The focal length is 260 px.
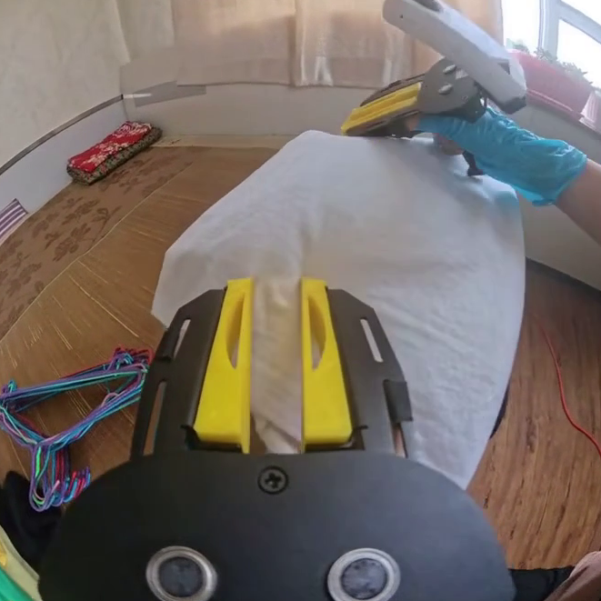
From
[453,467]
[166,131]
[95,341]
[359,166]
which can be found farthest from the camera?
[166,131]

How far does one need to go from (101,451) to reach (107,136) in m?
1.946

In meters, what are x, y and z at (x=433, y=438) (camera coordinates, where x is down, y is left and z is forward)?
(0.077, -0.074, 0.122)

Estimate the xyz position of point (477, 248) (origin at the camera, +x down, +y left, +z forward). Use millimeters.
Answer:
(-37, -137, 169)

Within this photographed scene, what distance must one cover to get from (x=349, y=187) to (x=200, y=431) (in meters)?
0.210

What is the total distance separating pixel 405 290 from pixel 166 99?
5.981 ft

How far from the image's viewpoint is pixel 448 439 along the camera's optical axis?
120 mm

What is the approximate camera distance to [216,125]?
1.186m

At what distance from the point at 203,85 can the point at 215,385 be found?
1601 millimetres

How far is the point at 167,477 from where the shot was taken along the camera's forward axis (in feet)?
0.150

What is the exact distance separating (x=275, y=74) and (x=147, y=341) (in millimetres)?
1203

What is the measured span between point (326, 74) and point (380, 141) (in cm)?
95.9

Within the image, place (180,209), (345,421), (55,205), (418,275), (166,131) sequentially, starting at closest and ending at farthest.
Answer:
(345,421) → (418,275) → (180,209) → (55,205) → (166,131)

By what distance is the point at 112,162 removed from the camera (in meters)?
1.117

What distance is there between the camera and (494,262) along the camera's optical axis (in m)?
0.162

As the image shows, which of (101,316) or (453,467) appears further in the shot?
(101,316)

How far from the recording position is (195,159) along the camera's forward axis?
1.071 m

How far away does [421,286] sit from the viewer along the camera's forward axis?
0.160m

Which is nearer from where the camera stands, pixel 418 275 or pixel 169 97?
pixel 418 275

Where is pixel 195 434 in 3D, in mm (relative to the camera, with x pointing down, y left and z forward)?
(38, 28, 63)

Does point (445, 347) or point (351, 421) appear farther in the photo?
point (445, 347)

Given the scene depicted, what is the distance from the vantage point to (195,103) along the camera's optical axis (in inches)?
44.05

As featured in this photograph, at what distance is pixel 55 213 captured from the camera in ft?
3.102
